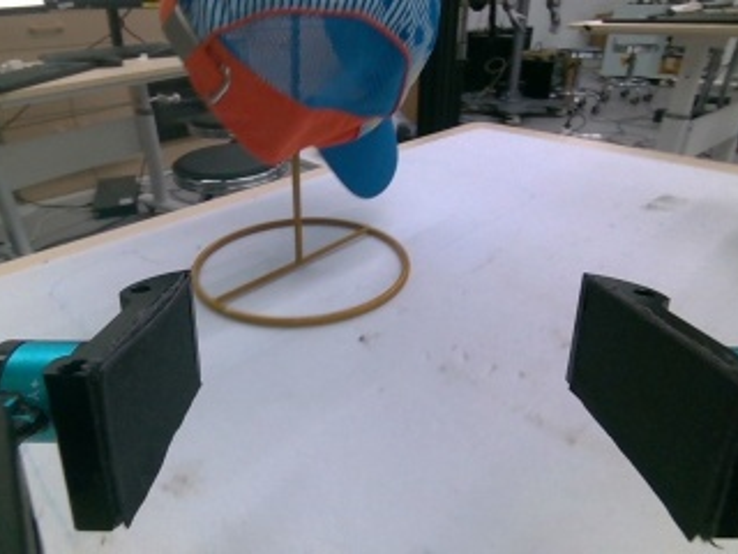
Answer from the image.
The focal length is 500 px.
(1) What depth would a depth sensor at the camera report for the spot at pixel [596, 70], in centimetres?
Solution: 427.7 cm
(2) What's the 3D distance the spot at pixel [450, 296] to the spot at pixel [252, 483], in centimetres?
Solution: 18.1 cm
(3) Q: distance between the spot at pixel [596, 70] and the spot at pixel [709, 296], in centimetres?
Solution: 460.9 cm
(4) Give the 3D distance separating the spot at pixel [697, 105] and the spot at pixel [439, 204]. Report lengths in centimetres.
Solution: 193.3 cm
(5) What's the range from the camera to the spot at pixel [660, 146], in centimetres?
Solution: 194.5 cm
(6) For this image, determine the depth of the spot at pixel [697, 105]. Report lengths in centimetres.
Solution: 192.9 cm
